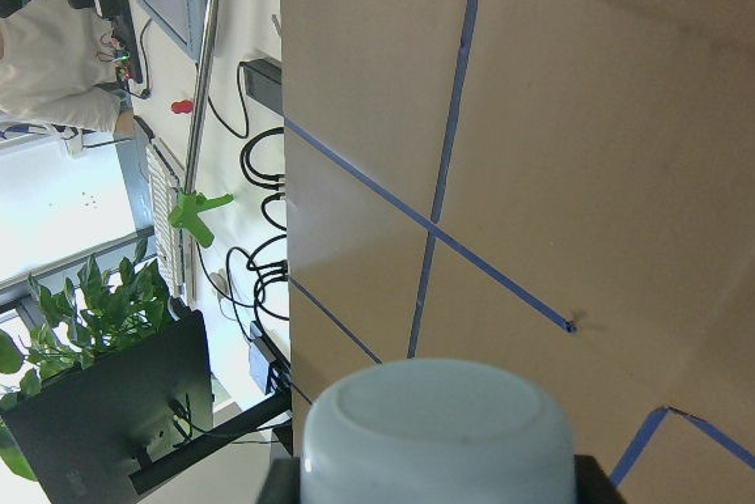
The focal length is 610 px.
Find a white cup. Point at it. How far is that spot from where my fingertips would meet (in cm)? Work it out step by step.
Where the fingertips would meet: pixel (430, 485), depth ≈ 16.0 cm
White cup: pixel (440, 474), depth ≈ 10.6 cm
Ahead = object depth - fingertip depth = 10.6 - 16.0 = -5.4 cm
Right of the fingertips ≈ -0.2 cm
Down from the fingertips ≈ -2.1 cm
Total distance = √(ahead² + right² + down²) = √((-5.4)² + (-0.2)² + (-2.1)²) = 5.8 cm
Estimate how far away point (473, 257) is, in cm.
53.4
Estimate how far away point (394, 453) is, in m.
0.11
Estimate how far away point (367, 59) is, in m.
0.53
